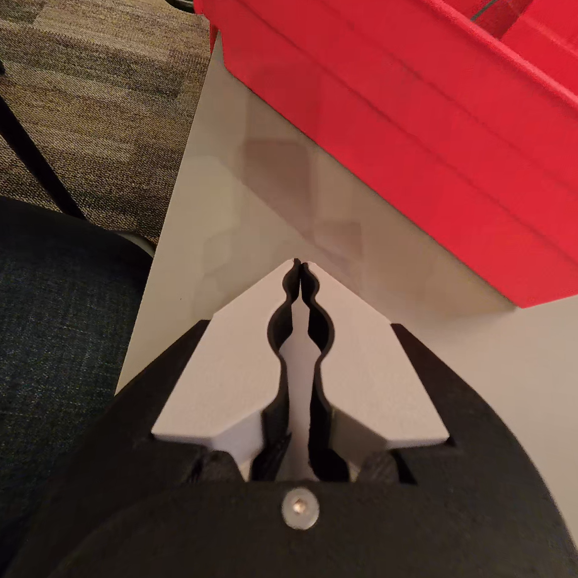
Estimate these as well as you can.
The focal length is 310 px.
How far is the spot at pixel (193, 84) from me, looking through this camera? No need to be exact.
47 inches
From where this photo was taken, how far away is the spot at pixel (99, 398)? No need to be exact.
7 inches
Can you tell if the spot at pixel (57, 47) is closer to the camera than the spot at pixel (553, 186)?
Nope
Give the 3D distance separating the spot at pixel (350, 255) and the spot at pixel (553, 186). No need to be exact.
4 inches
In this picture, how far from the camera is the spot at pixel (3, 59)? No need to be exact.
42 inches
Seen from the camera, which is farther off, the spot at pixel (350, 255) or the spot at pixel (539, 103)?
The spot at pixel (350, 255)
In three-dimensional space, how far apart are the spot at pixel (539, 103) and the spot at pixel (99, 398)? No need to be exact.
10 inches
